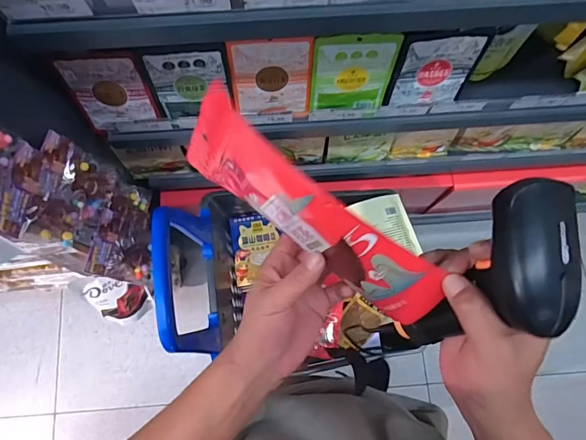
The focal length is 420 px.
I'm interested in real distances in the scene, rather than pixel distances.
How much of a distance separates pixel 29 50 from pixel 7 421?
1.293 m

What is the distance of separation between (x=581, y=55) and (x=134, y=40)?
2.531ft

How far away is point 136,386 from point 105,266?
75.5 cm

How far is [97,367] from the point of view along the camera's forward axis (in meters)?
1.355

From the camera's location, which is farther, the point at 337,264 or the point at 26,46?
the point at 26,46

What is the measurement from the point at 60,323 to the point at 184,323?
400mm

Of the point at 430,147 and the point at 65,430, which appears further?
the point at 65,430

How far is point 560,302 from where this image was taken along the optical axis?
0.265m

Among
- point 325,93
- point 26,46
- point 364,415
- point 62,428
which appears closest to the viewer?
point 364,415

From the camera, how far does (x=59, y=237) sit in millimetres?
638

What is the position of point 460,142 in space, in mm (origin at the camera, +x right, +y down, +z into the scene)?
(407, -187, 1027)

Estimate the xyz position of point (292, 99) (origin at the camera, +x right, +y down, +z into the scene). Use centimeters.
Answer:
(-0.2, -21.5, 74.9)

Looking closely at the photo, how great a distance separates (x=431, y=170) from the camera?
3.525 ft

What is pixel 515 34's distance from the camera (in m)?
0.713

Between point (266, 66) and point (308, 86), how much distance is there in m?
0.086

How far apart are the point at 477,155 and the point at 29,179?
91.4cm

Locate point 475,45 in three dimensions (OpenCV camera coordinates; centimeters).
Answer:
(28.2, -27.0, 65.6)

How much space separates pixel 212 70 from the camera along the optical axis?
664mm

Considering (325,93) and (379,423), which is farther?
(325,93)

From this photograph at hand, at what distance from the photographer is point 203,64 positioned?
25.70 inches

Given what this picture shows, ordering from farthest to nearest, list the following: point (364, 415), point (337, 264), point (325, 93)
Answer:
point (325, 93)
point (364, 415)
point (337, 264)

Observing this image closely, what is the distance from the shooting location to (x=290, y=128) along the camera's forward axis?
2.661 feet

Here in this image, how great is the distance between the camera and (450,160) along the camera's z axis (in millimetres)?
1023
